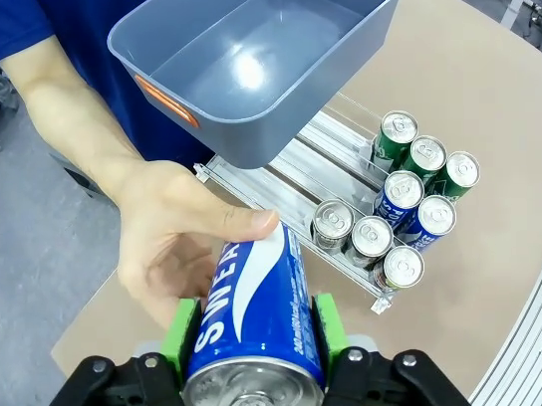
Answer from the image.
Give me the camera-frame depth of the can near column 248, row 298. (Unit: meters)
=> 0.132 m
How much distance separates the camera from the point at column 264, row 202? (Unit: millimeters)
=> 585 mm
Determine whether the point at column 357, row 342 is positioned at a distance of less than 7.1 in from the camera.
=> Yes
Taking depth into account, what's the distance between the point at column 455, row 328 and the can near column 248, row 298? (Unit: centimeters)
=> 50.2 cm
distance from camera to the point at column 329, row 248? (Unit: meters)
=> 0.502 m
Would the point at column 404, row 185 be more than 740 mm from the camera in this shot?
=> No
